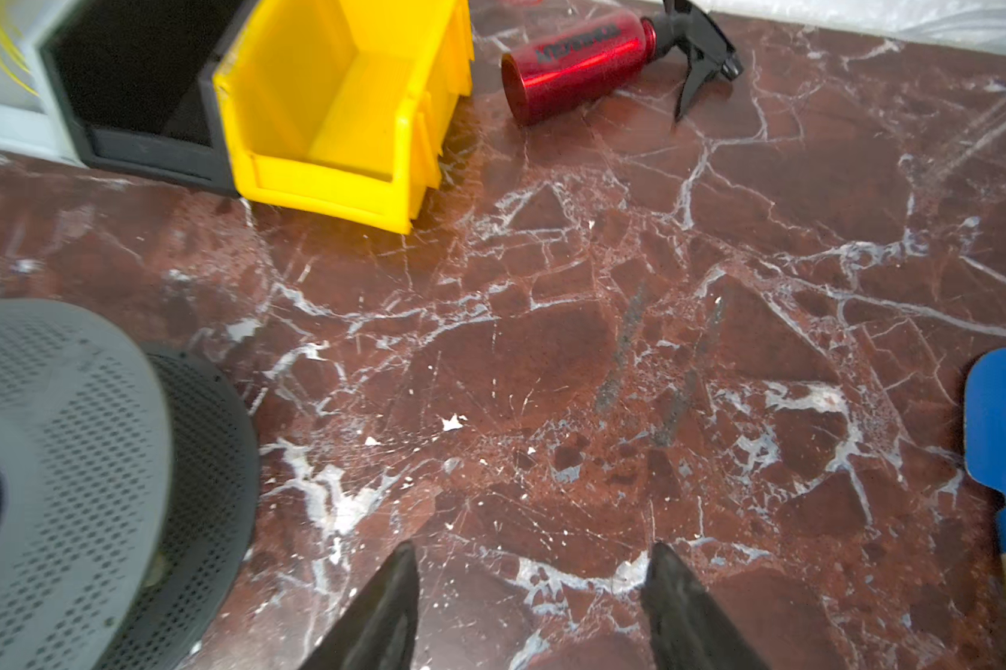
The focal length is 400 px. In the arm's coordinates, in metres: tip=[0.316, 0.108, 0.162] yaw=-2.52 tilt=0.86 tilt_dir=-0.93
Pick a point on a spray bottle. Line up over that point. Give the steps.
Spray bottle: at (573, 61)
Spot straight below the gripper: (529, 530)
Gap right in the picture ≈ 0.035 m
Gap up in the picture ≈ 0.293 m
Picture right, in the arm's axes = (cos(yaw), sin(yaw)) = (cos(-2.52), sin(-2.52)) = (-0.813, -0.582)
Picture up, in the arm's axes = (-sin(yaw), cos(yaw)) = (0.582, -0.813)
Move = gap right * picture right + gap up * picture up = 0.035 * (-0.813, -0.582) + 0.293 * (0.582, -0.813) = (0.142, -0.259) m
Goal = tip + move = (0.316, 0.108) + (0.142, -0.259) = (0.458, -0.151) m
Length of the move = sqrt(0.142^2 + (-0.259)^2) = 0.295 m
Lined up to begin with (within 0.02 m)? 0.295 >= 0.02, so no
